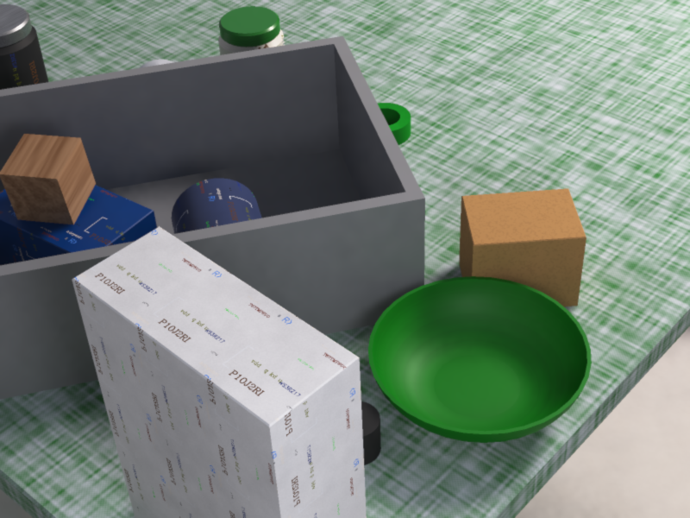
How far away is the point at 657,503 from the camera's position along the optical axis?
63.18 inches

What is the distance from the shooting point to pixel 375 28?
4.209 ft

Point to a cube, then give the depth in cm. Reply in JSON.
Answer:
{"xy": [47, 179], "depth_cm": 87.5}

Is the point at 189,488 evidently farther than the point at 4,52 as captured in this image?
No

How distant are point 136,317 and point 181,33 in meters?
0.765

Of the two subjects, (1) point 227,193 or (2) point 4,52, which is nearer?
(1) point 227,193

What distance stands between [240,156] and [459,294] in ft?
0.975

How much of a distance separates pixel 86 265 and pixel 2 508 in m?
0.980

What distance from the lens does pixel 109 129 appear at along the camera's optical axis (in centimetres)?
101.7

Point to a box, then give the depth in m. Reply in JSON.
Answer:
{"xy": [524, 241], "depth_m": 0.863}

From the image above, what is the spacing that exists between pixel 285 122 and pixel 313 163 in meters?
0.050

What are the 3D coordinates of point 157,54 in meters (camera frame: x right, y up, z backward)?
(-0.213, 0.231, -1.256)

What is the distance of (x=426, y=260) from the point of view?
963 millimetres

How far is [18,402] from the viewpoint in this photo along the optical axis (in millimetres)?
854

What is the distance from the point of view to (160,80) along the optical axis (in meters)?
0.998

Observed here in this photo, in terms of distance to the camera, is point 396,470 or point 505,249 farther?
point 505,249

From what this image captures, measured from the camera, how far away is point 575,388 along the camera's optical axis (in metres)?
0.803

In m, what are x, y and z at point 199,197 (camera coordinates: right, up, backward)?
(-0.121, 0.051, -0.919)

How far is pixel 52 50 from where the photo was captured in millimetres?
1273
